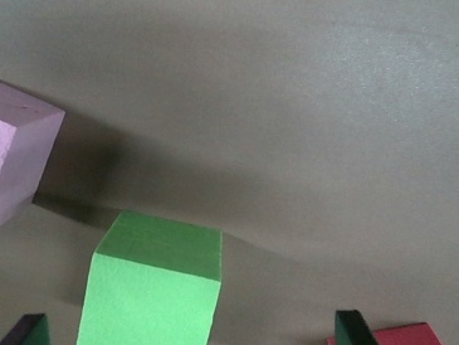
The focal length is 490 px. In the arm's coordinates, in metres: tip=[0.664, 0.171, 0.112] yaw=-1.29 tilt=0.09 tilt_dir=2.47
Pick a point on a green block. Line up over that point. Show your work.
Green block: pixel (154, 276)
Going straight down, the gripper lands at: (219, 212)
Error right in the picture ≈ -0.026 m
Error up in the picture ≈ -0.012 m
Picture right, in the arm's axes = (cos(yaw), sin(yaw)) = (cos(-1.29), sin(-1.29)) = (0.277, -0.961)
Picture up, in the arm's axes = (-sin(yaw), cos(yaw)) = (0.961, 0.277)
Move = error right · picture right + error up · picture up = -0.026 · (0.277, -0.961) + (-0.012) · (0.961, 0.277) = (-0.019, 0.022) m
Goal = tip + move = (0.664, 0.171) + (-0.019, 0.022) = (0.645, 0.193) m
Length of the move = √((-0.019)² + 0.022²) = 0.029 m
Lined up before moving (within 0.02 m)? 0.029 ≥ 0.02, so no
